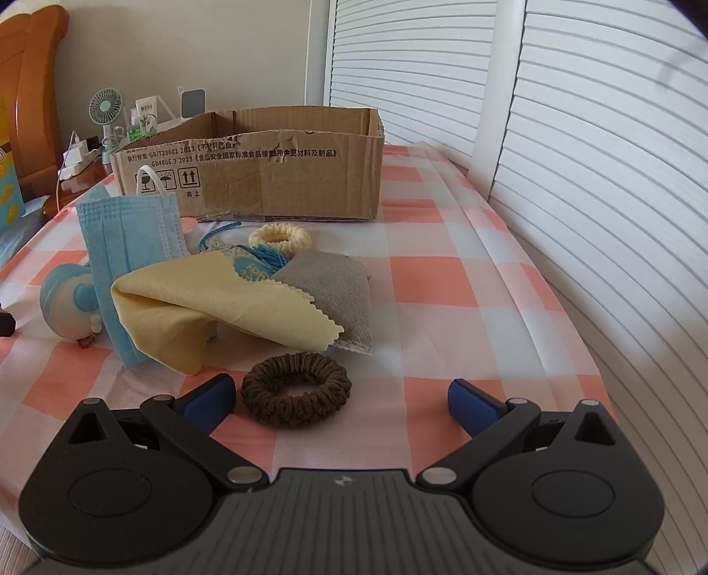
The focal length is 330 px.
Is the brown scrunchie seen at (278, 372)'s width bigger than 2 cm? Answer: Yes.
Identify whichever of the cream scrunchie seen at (288, 238) and the face mask seen at (128, 232) lies farther from the camera. Answer: cream scrunchie
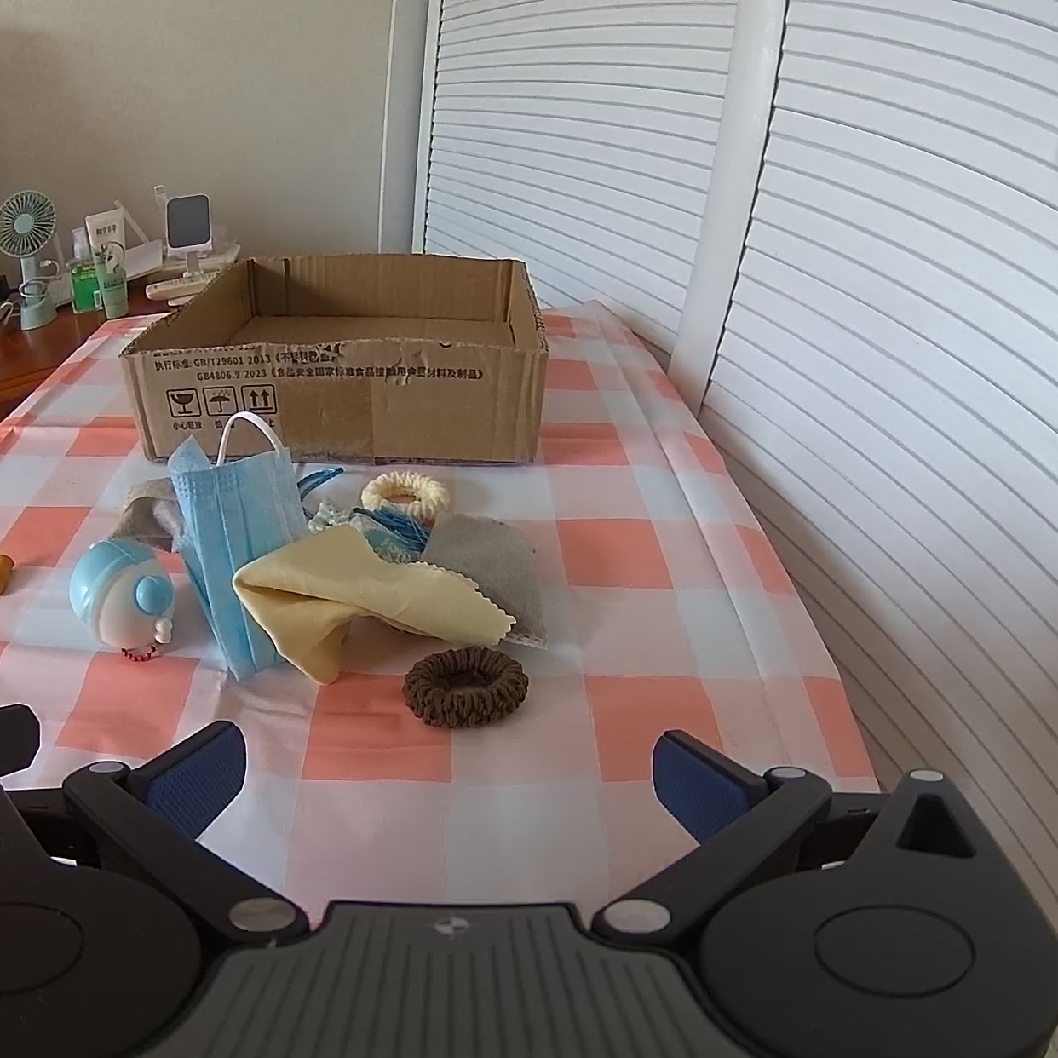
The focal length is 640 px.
Identify whichever of the cream scrunchie seen at (428, 497) and the brown scrunchie seen at (474, 686) lies farther from the camera. Answer: cream scrunchie
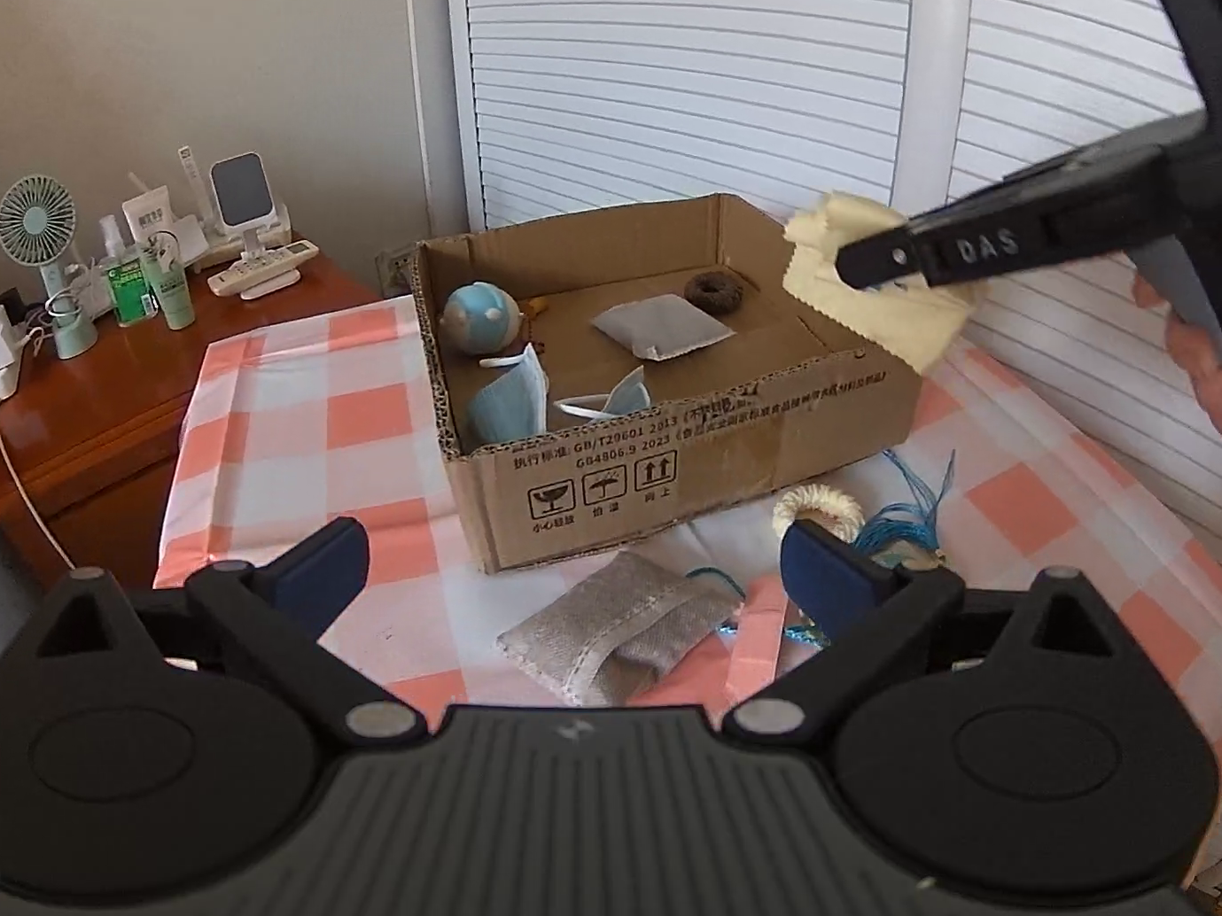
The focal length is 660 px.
Identify whichever of the blue plush toy seen at (481, 320) and the grey pouch seen at (614, 635) lies farther from the camera. Answer: blue plush toy
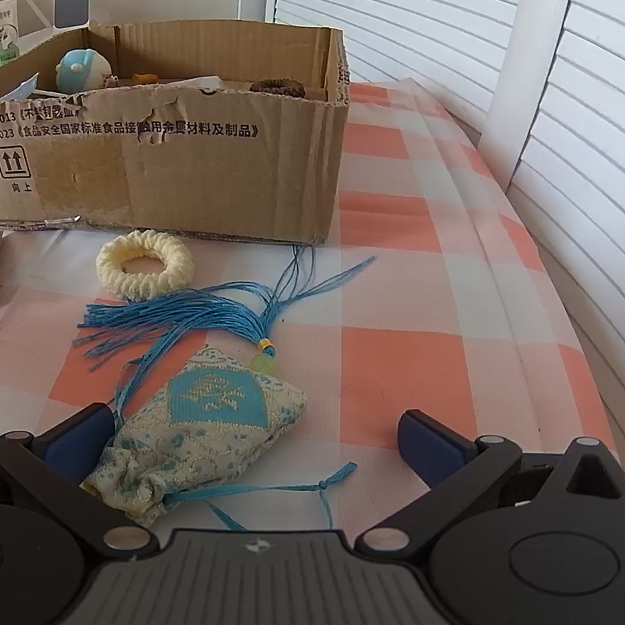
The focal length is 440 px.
Identify whichever of the blue plush toy seen at (84, 68) and the cream scrunchie seen at (136, 286) lies farther from the camera. Answer: blue plush toy
